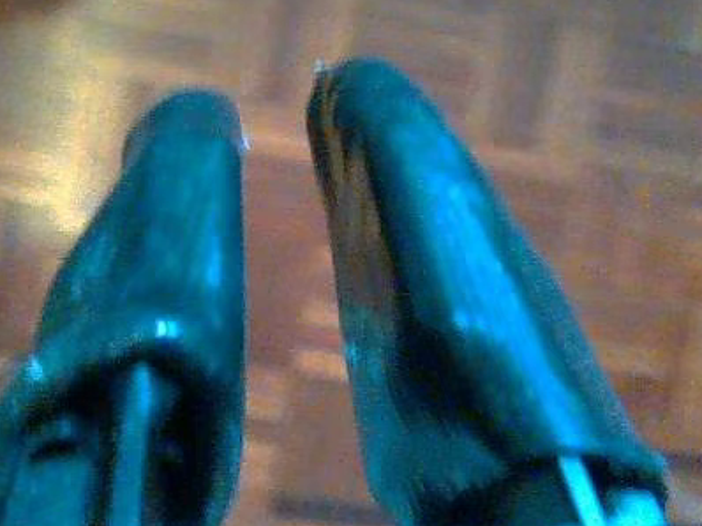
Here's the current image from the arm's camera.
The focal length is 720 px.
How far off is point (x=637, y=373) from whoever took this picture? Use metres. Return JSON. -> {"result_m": 0.787}
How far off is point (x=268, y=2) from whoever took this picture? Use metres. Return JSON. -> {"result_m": 0.637}
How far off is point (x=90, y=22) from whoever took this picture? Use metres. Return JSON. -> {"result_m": 0.613}
